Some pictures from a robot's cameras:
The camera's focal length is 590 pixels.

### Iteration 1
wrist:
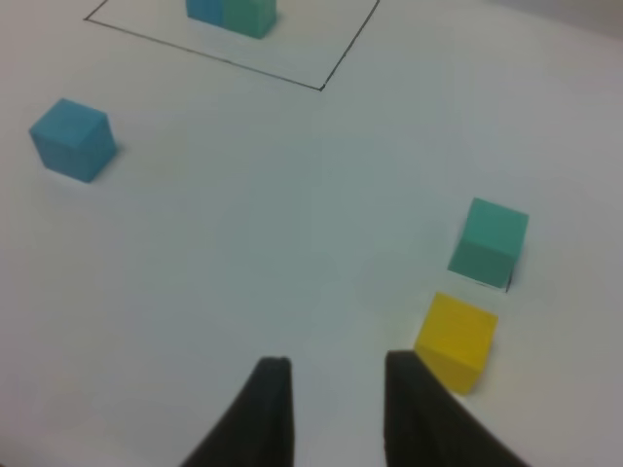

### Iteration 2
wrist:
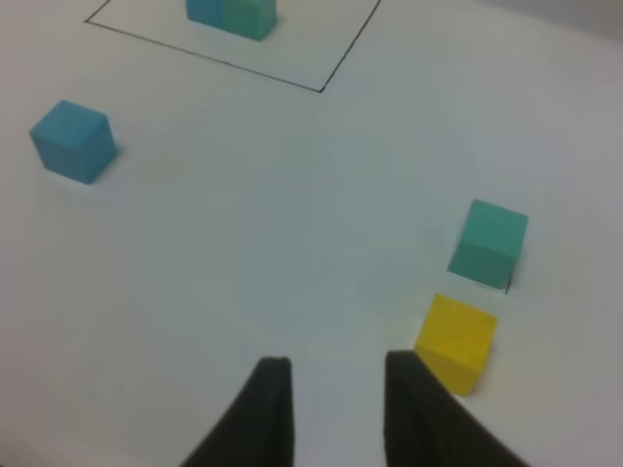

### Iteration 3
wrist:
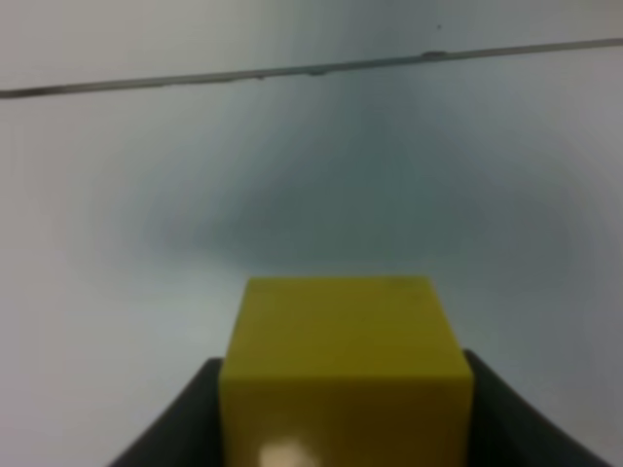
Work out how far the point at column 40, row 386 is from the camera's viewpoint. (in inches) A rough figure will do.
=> Around 8 inches
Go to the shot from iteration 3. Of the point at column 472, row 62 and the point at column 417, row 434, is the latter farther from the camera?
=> No
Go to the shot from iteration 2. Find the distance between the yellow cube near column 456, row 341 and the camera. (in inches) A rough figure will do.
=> Around 14 inches
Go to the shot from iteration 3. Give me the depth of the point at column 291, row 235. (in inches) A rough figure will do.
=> Around 8 inches
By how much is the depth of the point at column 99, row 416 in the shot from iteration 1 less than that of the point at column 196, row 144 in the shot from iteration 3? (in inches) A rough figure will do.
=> 4 inches
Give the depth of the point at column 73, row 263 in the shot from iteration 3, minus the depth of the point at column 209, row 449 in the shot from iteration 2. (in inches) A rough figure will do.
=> 5 inches
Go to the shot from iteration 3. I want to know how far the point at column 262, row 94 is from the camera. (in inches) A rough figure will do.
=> Around 8 inches
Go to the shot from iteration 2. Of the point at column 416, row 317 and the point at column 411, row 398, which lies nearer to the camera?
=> The point at column 411, row 398
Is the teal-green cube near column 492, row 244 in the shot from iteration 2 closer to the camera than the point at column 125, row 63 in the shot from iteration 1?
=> Yes
